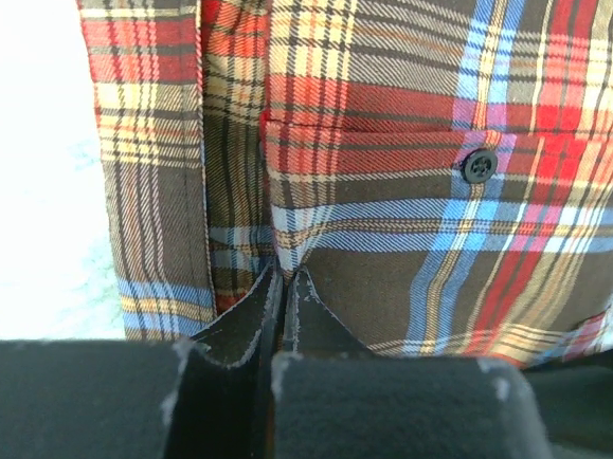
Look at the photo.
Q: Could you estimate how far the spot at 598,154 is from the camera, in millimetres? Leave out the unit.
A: 152
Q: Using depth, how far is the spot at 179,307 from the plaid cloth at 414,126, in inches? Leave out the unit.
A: 3.9
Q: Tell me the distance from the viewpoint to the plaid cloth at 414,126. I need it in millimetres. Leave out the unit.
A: 129
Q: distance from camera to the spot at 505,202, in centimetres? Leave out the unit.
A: 14.8
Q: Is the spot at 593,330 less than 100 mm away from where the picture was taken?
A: no
